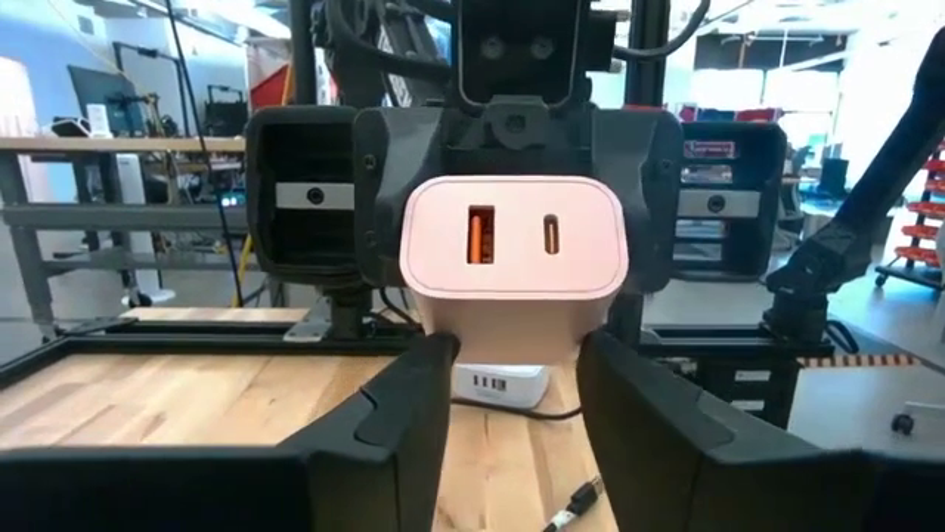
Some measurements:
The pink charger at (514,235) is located 3 cm from the end effector's fingertips.
